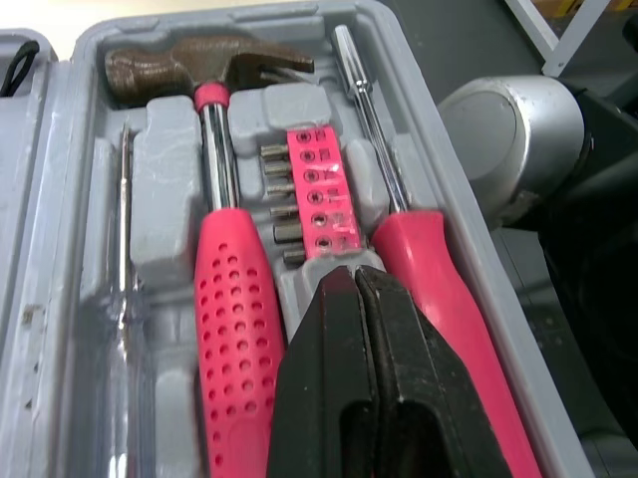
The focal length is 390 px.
Between the hammer at (225, 290) and the spot at (546, 129), the one that lies farther from the camera is the spot at (546, 129).
Of the pink bit holder at (316, 189) and the spot at (272, 28), the lower depth value goes to the pink bit holder at (316, 189).
Seen from the camera, the spot at (245, 85) lies at a depth of 14.5cm.
The range from the camera to the pink screwdriver at (439, 290) is 9.8cm.
The pink bit holder at (316, 189) and the pink screwdriver at (439, 290) sit about 4.6cm from each other.
Measured in 3D, the distance from the spot at (80, 217) to the hammer at (225, 290) is 4.8cm.
In this image, the spot at (80, 217) is behind the spot at (479, 374) by roughly 2.1cm.
